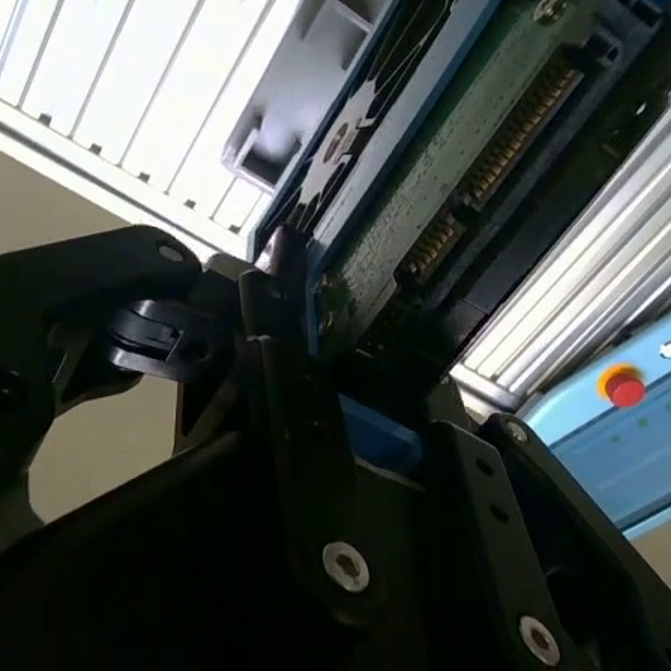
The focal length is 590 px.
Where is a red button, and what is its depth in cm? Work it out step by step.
Position in the image: (626, 389)
Opposite edges: (612, 376), (638, 403)
Size in the image = √((638 - 612)² + (403 - 376)²) = 37 px
True size ≈ 3.0 cm
Distance = focal length · true size / size in the image = 590 · 3.0 / 37 = 47.8 cm
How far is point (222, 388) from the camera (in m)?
0.10
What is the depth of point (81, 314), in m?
0.09
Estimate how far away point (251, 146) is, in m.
0.44
